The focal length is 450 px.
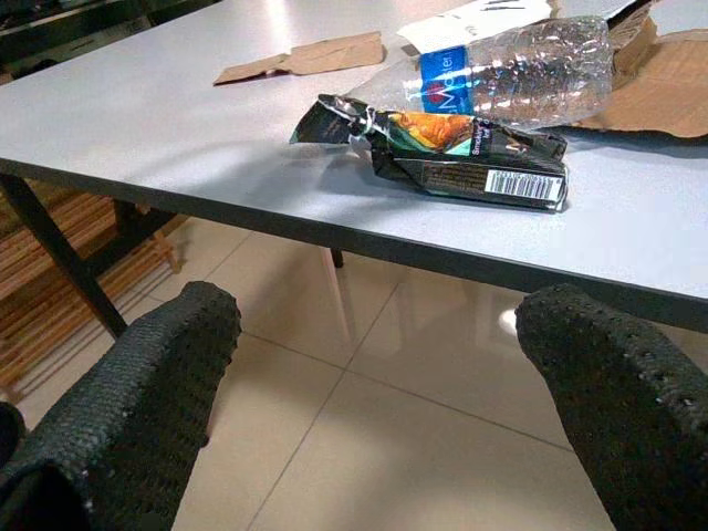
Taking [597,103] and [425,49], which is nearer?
[597,103]

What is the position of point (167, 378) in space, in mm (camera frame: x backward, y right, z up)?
(-68, -28, -19)

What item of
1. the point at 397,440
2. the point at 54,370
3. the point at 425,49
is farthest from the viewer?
the point at 54,370

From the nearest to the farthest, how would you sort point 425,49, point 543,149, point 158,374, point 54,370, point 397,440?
point 158,374, point 543,149, point 425,49, point 397,440, point 54,370

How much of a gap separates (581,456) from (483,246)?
0.118 meters

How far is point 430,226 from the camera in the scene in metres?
0.204

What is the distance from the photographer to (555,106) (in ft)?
0.729

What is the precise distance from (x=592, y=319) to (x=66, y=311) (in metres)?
1.398

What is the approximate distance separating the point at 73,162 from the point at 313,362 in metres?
0.741

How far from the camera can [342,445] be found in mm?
848

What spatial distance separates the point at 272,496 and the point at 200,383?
2.750ft

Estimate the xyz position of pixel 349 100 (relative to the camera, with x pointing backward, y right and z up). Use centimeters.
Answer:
(-20.4, -0.1, 7.2)

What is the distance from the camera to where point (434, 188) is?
209mm

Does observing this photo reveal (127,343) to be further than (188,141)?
No

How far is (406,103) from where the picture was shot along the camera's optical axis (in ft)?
0.771

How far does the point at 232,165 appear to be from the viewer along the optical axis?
0.289 meters

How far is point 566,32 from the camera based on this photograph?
215 millimetres

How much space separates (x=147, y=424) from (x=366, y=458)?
2.744 ft

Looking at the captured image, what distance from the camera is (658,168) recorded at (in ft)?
0.672

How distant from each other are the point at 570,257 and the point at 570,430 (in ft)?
0.354

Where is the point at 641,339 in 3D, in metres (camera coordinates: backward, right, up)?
(-0.070, 0.046, -0.013)

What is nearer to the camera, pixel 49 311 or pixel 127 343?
pixel 127 343

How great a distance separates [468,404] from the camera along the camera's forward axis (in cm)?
85.8
